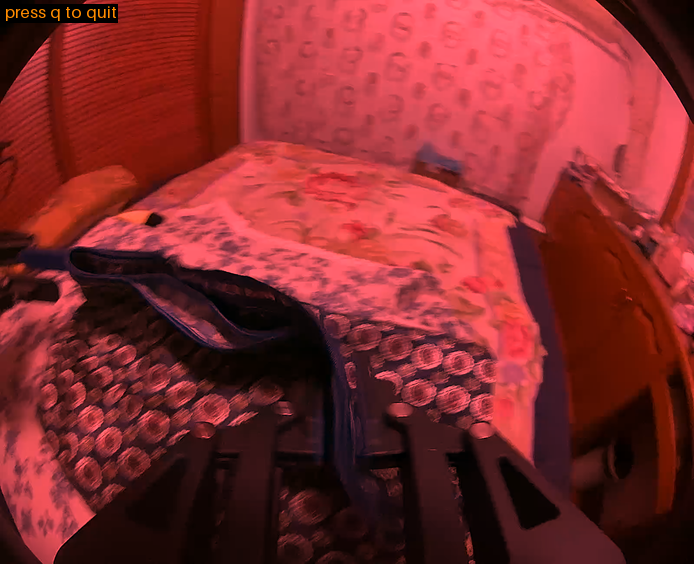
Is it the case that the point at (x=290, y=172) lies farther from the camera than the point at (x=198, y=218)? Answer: Yes.
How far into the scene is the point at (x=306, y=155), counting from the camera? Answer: ~117.5 cm.
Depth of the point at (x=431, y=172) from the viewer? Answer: ~144.8 cm.
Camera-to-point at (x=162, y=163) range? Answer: ~85.0 cm.
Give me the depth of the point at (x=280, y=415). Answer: ~7.8 cm.
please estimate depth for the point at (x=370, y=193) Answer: ~97.1 cm.
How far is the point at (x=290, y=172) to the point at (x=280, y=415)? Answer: ~111.3 cm.
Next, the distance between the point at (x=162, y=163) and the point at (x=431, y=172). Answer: ~143.5 cm.
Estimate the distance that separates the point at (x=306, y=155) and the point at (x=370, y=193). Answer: ~44.5 cm.
